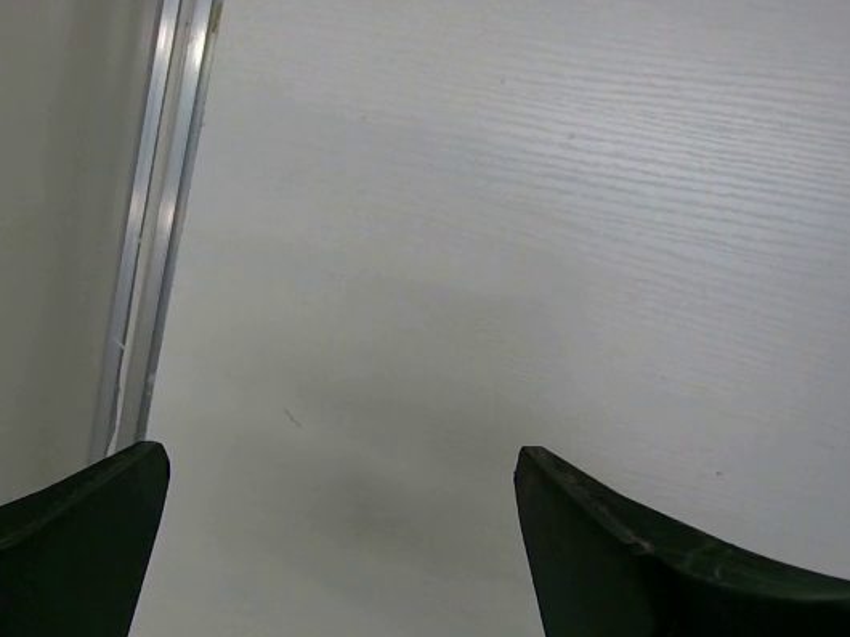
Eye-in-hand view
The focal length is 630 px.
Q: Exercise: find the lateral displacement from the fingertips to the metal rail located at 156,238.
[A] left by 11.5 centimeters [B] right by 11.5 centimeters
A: A
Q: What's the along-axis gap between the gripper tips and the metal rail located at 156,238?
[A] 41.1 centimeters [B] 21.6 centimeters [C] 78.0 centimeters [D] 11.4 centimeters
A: B
